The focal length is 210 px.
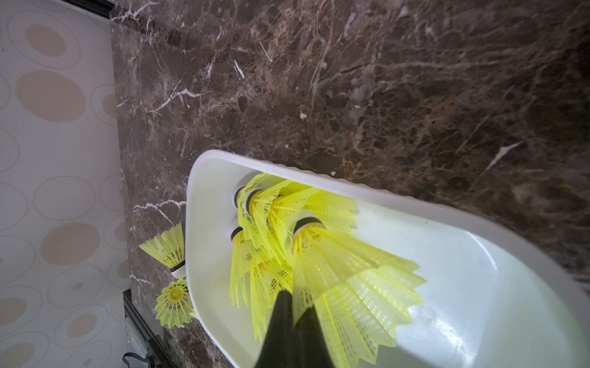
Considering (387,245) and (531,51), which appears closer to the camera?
(531,51)

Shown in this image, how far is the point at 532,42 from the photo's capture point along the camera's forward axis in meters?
0.10

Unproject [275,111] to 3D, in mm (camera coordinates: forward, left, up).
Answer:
(207, 18, 67)

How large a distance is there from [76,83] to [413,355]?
0.79 meters

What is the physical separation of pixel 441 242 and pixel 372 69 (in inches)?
4.69

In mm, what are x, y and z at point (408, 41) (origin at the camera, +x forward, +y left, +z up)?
(135, -75, 86)

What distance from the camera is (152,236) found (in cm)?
44.3

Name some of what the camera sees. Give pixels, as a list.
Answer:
- pinched shuttlecock [338,274]
- storage box [478,220]

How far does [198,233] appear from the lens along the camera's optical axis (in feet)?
0.70

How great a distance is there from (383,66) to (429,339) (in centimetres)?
17.9

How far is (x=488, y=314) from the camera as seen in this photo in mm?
119

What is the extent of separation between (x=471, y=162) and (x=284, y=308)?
12.9 centimetres

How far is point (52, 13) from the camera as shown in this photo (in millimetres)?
460

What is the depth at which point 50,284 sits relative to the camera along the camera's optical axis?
0.51 m

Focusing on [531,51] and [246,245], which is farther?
[246,245]

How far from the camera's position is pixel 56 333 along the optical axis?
52.9 cm

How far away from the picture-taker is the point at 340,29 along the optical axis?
6.32 inches

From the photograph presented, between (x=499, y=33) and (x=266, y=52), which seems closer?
(x=499, y=33)
